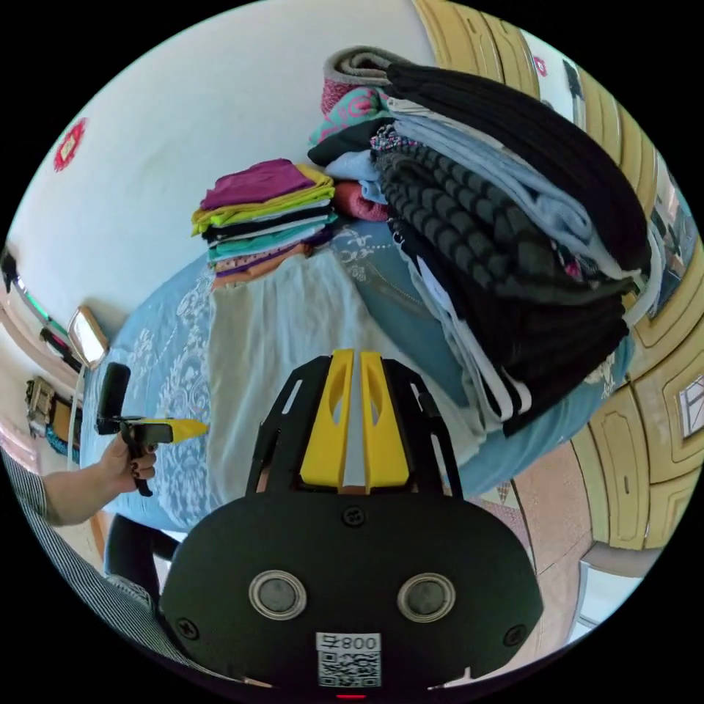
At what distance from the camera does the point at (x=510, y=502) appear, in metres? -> 0.772 metres
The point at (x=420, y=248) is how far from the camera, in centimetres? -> 33.1 centimetres
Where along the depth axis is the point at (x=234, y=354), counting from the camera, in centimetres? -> 41.7 centimetres
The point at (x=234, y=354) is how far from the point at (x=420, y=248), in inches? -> 17.4 inches
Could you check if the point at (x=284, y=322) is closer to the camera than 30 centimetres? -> No
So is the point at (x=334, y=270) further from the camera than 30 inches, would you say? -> No
